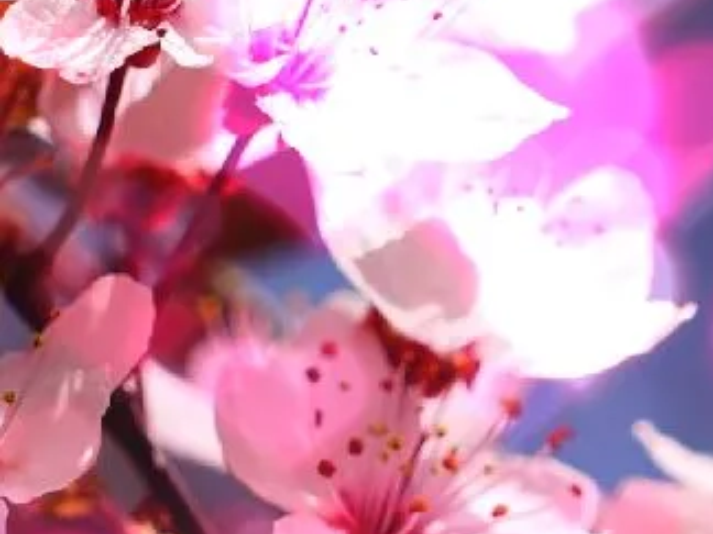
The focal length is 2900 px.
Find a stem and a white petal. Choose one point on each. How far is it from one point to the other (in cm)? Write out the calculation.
Stem: at (84, 174), depth ≈ 16.8 cm
White petal: at (454, 104), depth ≈ 16.9 cm
Gap in the image plane ≈ 2.2 cm
Depth gap = 16.9 - 16.8 = 0.1 cm
Straight-line distance = √(gap in the image plane² + depth gap²) = √(2.2² + 0.1²) = 2.2 cm
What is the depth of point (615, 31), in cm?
22.4
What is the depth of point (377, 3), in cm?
16.9
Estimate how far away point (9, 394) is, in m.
0.165
